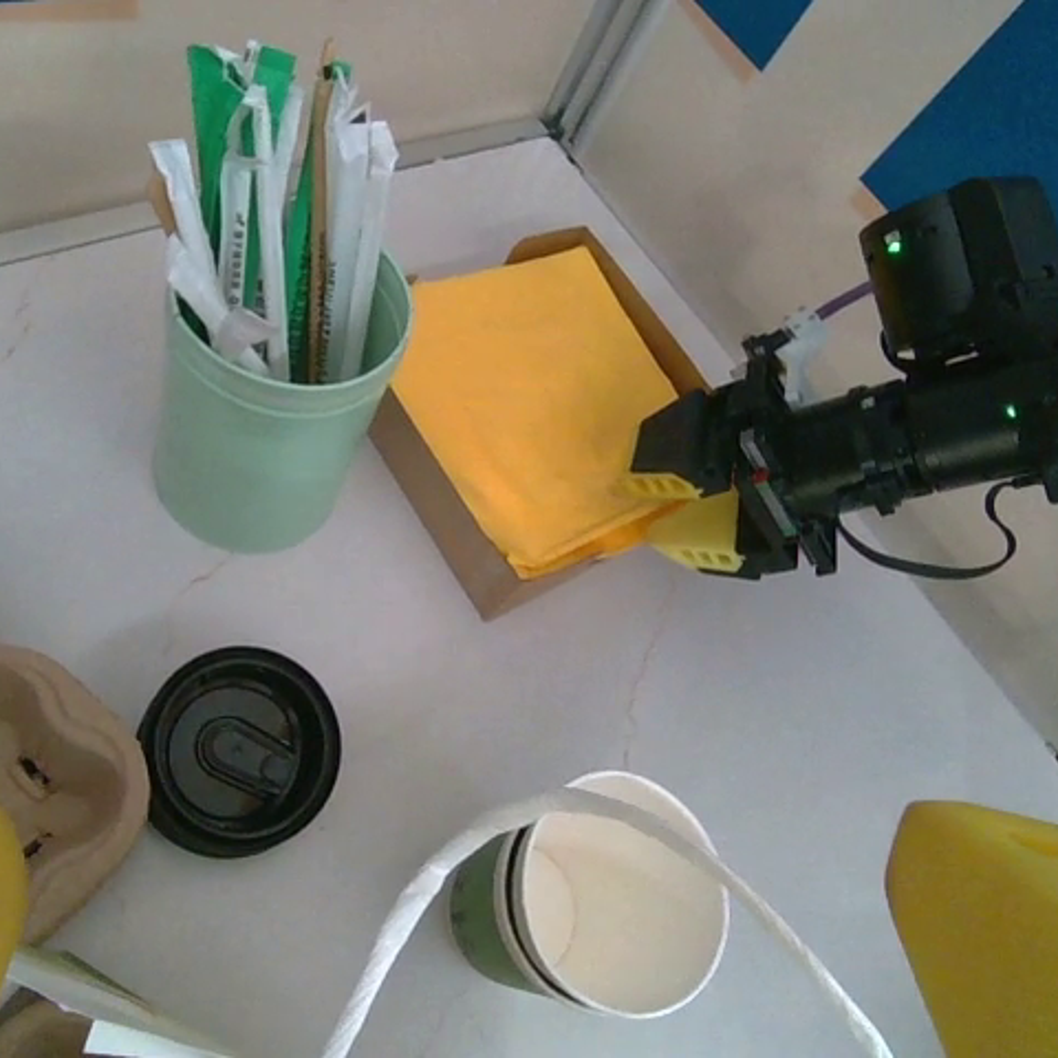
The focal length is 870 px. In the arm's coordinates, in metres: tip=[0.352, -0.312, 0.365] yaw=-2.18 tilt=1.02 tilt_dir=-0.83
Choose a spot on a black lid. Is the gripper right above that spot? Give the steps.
Black lid: at (241, 732)
Going straight down, the gripper lands at: (196, 989)
Gap right in the picture ≈ 0.004 m
Gap up in the picture ≈ 0.106 m
Picture right, in the arm's axes = (cos(yaw), sin(yaw)) = (cos(-2.18), sin(-2.18)) = (-0.572, -0.820)
Picture up, in the arm's axes = (-sin(yaw), cos(yaw)) = (0.820, -0.572)
Move = gap right · picture right + gap up · picture up = 0.004 · (-0.572, -0.820) + 0.106 · (0.820, -0.572) = (0.085, -0.064) m
New position = tip + move = (0.352, -0.312) + (0.085, -0.064) = (0.437, -0.376) m
Length of the move = √(0.085² + (-0.064)²) = 0.106 m
Lined up (within 0.02 m)? 0.106 ≥ 0.02, so no
